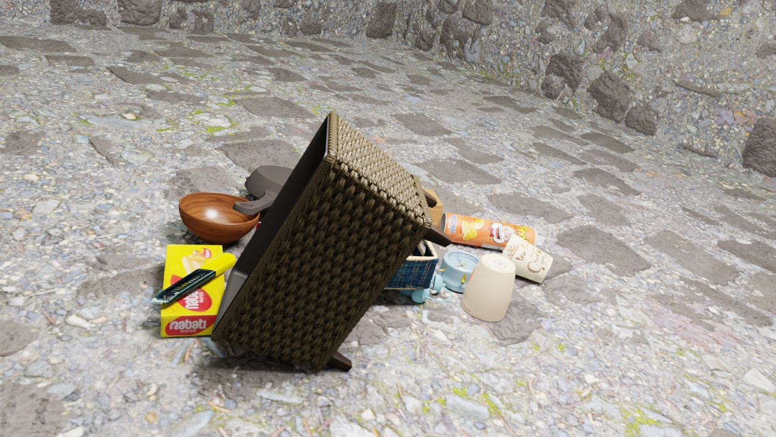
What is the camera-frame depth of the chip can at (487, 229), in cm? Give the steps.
Opposite edges: (440, 226), (535, 242)
Real span across the line of sight ≈ 21.8 cm
Span in pixels = √((535 - 440)² + (242 - 226)²) = 96 px
Focal length ≈ 560 px
Depth = focal length × real span / span in pixels = 560 × 21.8 / 96 = 127.2 cm
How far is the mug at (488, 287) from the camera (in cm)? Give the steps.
Opposite edges: (502, 255), (479, 319)
Real span across the line of sight ≈ 12.6 cm
Span in pixels = √((502 - 479)² + (319 - 255)²) = 68 px
Depth = focal length × real span / span in pixels = 560 × 12.6 / 68 = 103.8 cm
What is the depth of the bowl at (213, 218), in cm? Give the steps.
Opposite edges: (179, 210), (259, 217)
Real span across the line of sight ≈ 15.3 cm
Span in pixels = √((259 - 179)² + (217 - 210)²) = 80 px
Depth = focal length × real span / span in pixels = 560 × 15.3 / 80 = 107.1 cm
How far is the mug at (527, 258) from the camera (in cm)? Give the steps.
Opposite edges: (504, 247), (547, 273)
Real span across the line of sight ≈ 10.7 cm
Span in pixels = √((547 - 504)² + (273 - 247)²) = 50 px
Depth = focal length × real span / span in pixels = 560 × 10.7 / 50 = 119.8 cm
